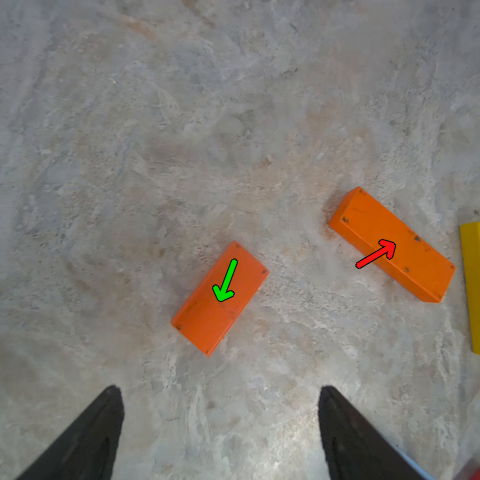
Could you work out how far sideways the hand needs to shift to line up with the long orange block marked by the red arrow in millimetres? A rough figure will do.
118 right
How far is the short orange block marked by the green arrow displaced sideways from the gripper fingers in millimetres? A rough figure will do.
1 left
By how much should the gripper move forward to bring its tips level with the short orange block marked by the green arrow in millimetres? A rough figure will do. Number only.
68
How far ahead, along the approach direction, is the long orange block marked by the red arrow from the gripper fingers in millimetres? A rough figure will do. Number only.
103
